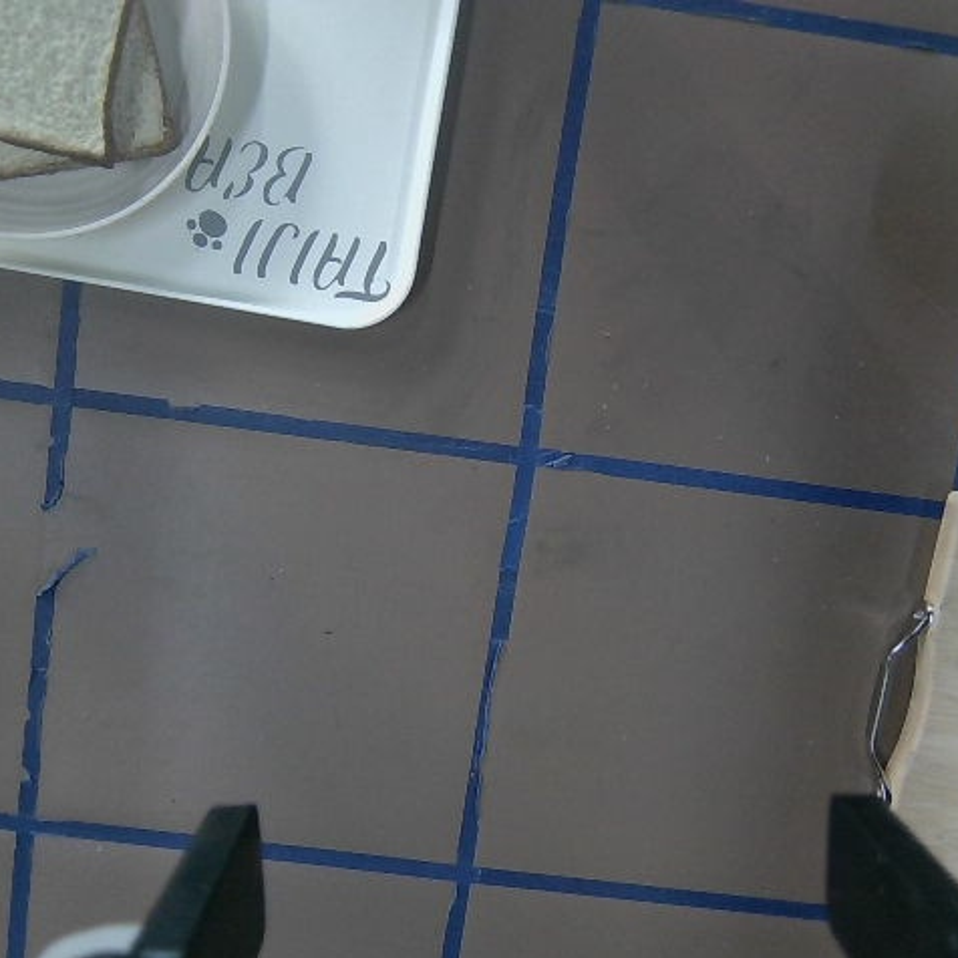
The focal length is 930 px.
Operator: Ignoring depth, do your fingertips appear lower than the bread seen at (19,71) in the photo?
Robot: Yes.
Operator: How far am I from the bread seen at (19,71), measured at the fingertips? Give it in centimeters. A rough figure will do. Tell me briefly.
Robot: Distance is 43 cm.
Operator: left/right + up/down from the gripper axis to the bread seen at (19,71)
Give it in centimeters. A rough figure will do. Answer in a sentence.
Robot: Move the gripper 22 cm to the left and 22 cm up.
